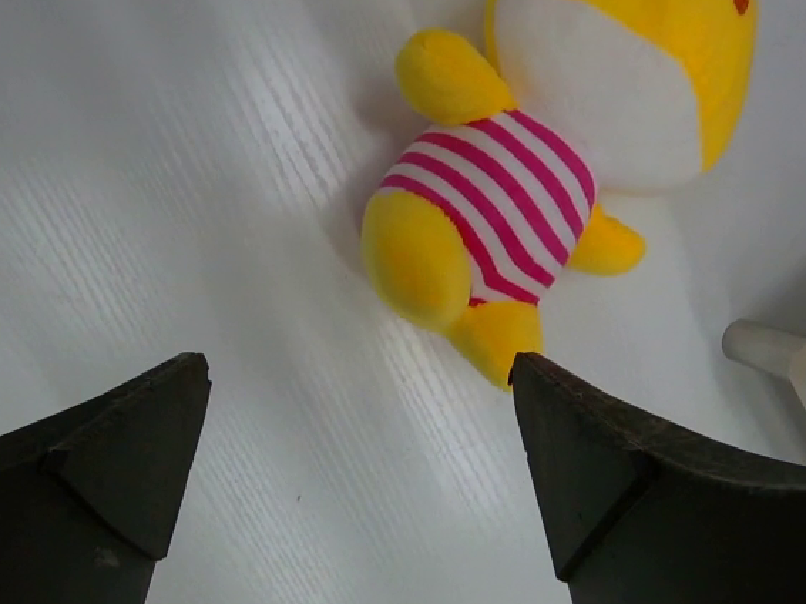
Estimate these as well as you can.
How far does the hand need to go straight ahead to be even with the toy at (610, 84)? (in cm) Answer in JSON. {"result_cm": 8.7}
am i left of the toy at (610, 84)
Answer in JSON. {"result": true}
